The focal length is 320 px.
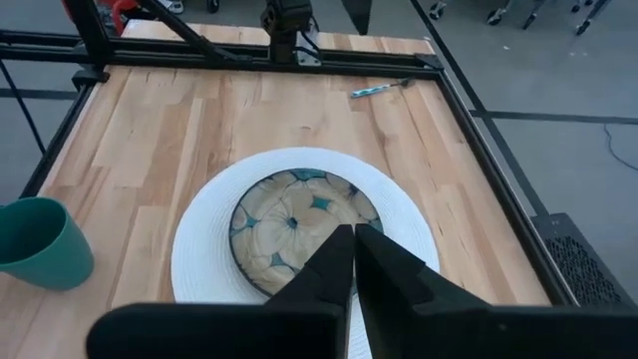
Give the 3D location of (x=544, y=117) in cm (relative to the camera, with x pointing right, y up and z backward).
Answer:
(150.2, 43.3, -214.3)

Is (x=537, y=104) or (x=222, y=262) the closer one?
(x=222, y=262)

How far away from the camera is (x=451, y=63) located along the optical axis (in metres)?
2.406

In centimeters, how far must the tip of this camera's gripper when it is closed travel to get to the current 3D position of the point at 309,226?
36.6

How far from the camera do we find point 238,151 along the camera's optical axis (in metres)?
0.558

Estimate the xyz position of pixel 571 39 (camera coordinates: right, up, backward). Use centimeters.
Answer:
(231.7, 131.3, -294.9)

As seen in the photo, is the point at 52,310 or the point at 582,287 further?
the point at 582,287

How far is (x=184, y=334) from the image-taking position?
0.034 metres

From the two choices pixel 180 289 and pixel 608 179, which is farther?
pixel 608 179

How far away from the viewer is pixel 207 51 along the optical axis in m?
0.655

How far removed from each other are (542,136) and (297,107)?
199.7cm

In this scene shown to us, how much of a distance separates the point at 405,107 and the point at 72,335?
660mm

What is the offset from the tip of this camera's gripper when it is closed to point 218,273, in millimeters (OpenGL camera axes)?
(-143, -101, -311)

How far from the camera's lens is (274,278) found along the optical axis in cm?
41.4

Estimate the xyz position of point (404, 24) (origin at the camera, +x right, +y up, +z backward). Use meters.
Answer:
(0.703, 1.320, -2.696)

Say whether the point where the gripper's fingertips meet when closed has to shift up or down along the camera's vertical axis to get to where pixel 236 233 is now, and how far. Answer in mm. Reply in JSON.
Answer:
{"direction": "down", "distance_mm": 52}

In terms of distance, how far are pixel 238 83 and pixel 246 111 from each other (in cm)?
8.9

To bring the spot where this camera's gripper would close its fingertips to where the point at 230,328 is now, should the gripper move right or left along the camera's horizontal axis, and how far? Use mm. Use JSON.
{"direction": "left", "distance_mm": 20}

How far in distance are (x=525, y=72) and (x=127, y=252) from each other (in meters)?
2.923

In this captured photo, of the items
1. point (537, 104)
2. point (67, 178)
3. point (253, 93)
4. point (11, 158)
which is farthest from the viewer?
point (537, 104)

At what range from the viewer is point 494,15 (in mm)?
2906

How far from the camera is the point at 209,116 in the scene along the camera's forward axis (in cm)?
60.3

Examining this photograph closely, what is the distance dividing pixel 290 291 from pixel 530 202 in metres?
1.934

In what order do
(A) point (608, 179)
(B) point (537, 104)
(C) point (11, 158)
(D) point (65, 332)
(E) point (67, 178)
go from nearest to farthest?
(D) point (65, 332) < (E) point (67, 178) < (C) point (11, 158) < (A) point (608, 179) < (B) point (537, 104)

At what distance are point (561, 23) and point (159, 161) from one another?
4018 millimetres

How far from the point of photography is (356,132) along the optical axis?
0.628 meters

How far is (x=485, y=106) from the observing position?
2132 millimetres
